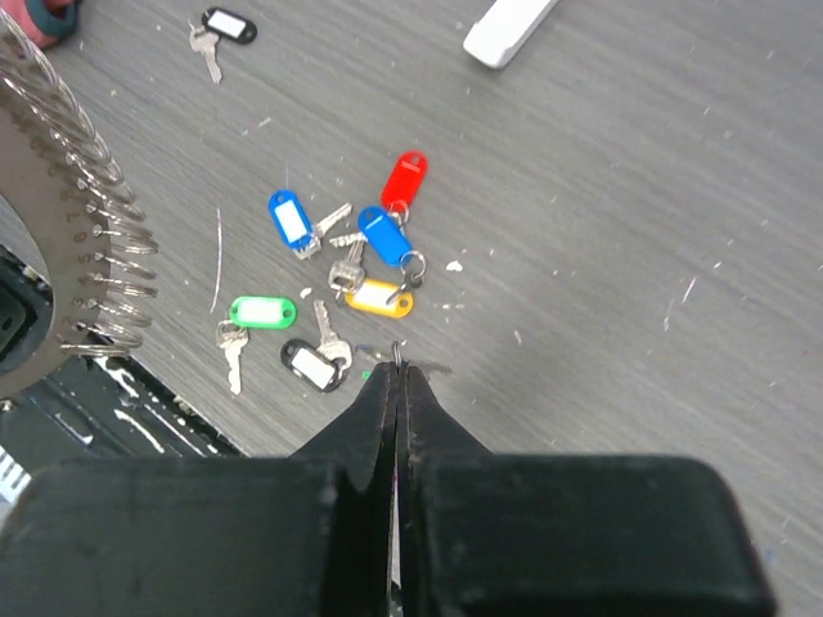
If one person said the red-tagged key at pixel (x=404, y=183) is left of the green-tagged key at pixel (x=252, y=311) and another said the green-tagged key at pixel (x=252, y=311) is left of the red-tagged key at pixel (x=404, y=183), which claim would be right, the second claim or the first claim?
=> the second claim
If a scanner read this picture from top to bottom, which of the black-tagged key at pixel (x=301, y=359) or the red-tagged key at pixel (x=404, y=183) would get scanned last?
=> the black-tagged key
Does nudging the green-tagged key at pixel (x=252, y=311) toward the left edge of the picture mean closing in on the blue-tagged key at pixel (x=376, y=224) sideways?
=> no
